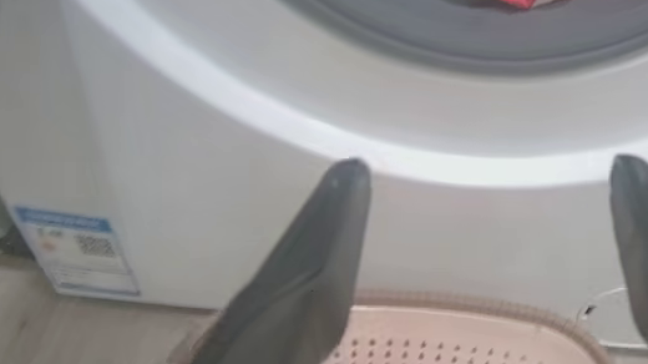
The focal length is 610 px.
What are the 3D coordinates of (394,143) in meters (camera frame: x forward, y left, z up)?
(0.419, -0.047, 0.026)

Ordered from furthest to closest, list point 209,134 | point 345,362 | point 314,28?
point 345,362 > point 209,134 > point 314,28

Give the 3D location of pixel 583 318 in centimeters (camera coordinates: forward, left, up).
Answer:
(51.7, -22.7, -12.4)

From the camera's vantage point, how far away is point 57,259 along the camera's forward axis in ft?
1.93

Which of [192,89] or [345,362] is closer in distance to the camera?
[192,89]

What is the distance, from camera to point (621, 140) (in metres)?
0.37

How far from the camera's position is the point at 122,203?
503mm

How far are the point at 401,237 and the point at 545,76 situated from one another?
0.17m

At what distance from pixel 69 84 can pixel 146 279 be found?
21.7 centimetres

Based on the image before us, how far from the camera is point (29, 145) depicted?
47.6cm

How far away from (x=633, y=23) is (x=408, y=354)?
311 millimetres

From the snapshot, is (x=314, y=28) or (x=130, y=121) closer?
(x=314, y=28)

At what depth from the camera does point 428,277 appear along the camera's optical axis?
0.50 meters

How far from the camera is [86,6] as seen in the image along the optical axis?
1.218ft

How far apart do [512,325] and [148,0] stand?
32.4 centimetres

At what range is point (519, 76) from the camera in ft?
1.19

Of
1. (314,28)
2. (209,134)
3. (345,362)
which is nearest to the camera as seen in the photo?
(314,28)

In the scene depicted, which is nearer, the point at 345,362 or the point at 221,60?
the point at 221,60

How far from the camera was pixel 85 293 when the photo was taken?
628mm

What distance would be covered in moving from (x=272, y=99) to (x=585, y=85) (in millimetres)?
199

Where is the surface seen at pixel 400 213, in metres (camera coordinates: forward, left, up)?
(0.449, -0.055, -0.023)

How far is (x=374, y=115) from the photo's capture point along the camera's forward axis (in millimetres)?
407

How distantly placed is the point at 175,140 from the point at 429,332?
0.741 feet
